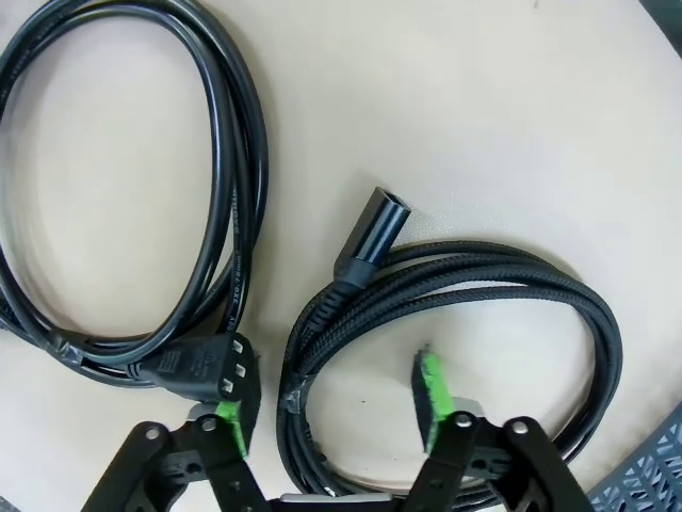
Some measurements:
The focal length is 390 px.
Tell me the distance from the viewpoint to the block connector near [194, 366]. No need to be exact.

12 cm

What's the distance from my viewpoint to the surface at [88, 434]? No need to be exact.

18 cm

Could you estimate how far the slim connector near [373, 240] is from the camera? No need to be exact.

12 cm

